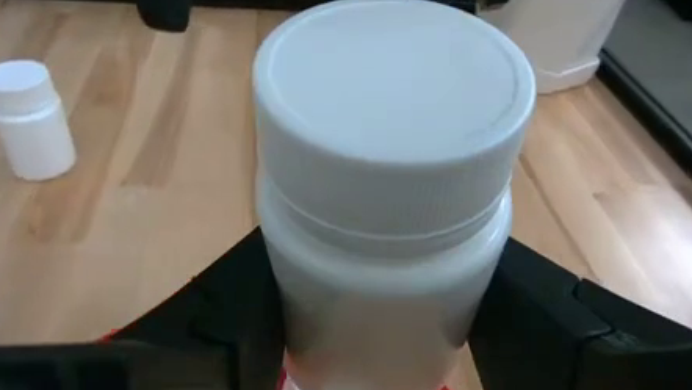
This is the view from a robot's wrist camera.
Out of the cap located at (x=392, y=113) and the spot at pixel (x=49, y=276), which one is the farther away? the spot at pixel (x=49, y=276)
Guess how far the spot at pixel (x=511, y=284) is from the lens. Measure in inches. 3.1 in
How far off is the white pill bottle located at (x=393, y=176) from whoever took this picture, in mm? 53 mm
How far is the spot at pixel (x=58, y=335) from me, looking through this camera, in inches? 10.2 in
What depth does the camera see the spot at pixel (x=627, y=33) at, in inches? 106.6 in
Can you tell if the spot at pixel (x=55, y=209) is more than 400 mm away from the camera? no
